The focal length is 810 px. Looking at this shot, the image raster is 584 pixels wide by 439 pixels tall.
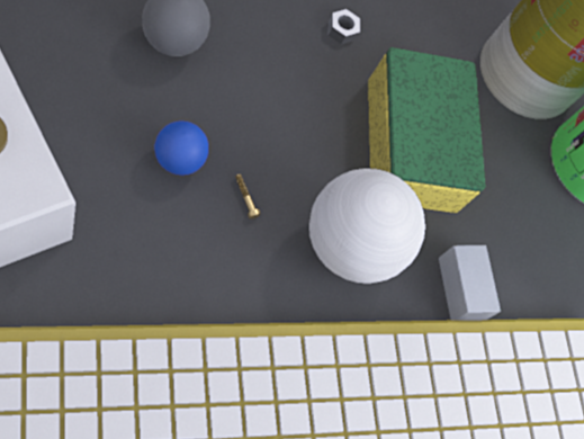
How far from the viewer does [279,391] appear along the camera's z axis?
443mm

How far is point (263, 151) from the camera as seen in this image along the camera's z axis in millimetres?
521

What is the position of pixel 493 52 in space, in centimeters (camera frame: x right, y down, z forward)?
(14.1, -11.7, 58.5)

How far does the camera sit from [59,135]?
19.11 inches

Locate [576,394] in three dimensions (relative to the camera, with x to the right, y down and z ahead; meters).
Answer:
(0.171, 0.105, 0.495)

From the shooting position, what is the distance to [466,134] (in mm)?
523

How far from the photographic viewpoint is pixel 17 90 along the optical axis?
0.430 metres

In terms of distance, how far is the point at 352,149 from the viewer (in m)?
0.541

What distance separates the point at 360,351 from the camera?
466 millimetres

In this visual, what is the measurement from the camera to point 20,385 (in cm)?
40.5

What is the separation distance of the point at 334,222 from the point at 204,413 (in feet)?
0.415

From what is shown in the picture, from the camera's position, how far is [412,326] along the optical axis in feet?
1.591

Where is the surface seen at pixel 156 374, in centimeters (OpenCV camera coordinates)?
(-7.2, 8.2, 42.7)

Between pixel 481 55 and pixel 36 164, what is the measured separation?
34.0 cm
